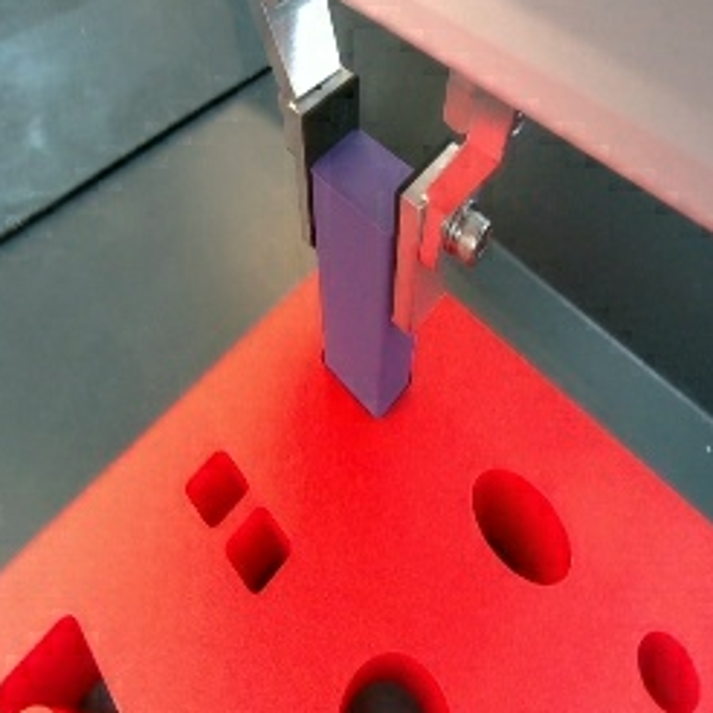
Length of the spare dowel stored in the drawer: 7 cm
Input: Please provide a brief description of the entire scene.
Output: A gripper with metal jaws holds an upright purple rectangular block at a flat red board. The board contains several openings, some rounded and some angular. Dark grey surfaces surround the board.
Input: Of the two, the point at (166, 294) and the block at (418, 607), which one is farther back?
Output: the point at (166, 294)
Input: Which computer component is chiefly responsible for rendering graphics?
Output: The graphics processing unit (GPU)
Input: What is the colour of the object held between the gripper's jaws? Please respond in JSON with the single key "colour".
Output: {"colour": "purple"}
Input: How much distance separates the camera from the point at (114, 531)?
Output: 6.2 in
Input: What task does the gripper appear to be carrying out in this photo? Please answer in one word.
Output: Insertion
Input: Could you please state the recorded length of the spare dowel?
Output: The spare dowel is 7 cm long.
